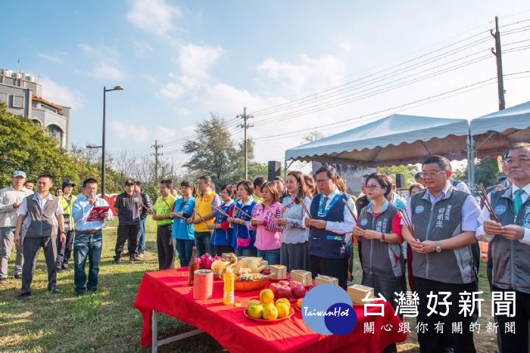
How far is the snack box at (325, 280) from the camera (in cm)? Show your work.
Opposite edges: (314, 280), (338, 280)
Real size ≈ 14.2 cm
Size in the image = 338 − 314 = 24 px
Focal length ≈ 310 px
Depth = focal length × real size / size in the image = 310 × 14.2 / 24 = 183.4 cm
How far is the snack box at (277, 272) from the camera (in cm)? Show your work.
Opposite edges: (269, 272), (287, 272)
Real size ≈ 12.4 cm
Size in the image = 287 − 269 = 18 px
Depth = focal length × real size / size in the image = 310 × 12.4 / 18 = 213.6 cm
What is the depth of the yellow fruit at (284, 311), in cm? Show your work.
Opposite edges: (283, 302), (283, 318)
Real size ≈ 7.7 cm
Size in the image = 318 − 302 = 16 px
Depth = focal length × real size / size in the image = 310 × 7.7 / 16 = 149.2 cm
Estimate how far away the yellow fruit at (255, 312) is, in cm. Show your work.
Opposite edges: (246, 309), (263, 309)
Real size ≈ 8.2 cm
Size in the image = 263 − 246 = 17 px
Depth = focal length × real size / size in the image = 310 × 8.2 / 17 = 149.5 cm
